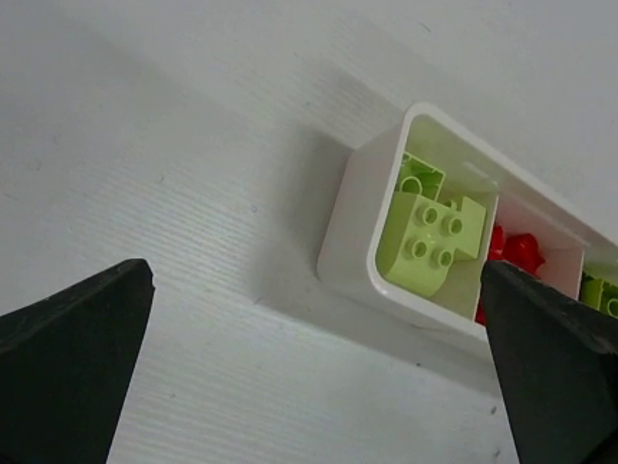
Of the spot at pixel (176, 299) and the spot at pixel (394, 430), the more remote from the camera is the spot at pixel (394, 430).
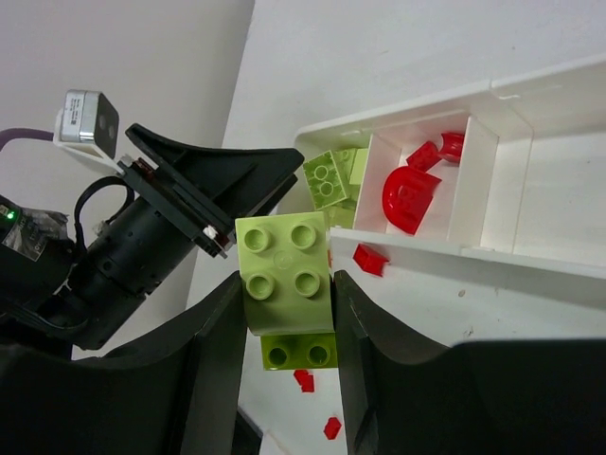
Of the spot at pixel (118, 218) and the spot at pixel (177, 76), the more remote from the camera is the spot at pixel (177, 76).
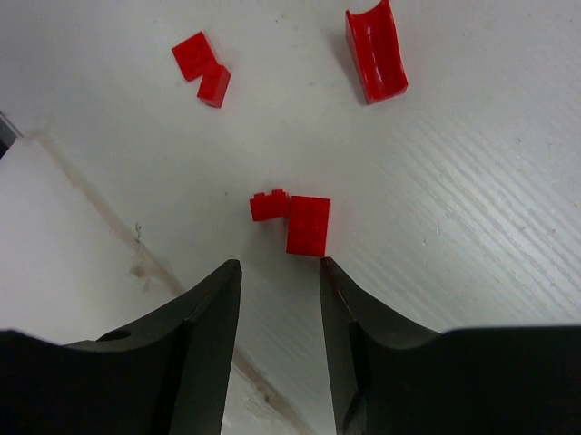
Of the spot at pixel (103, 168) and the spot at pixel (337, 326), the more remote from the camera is the spot at pixel (103, 168).
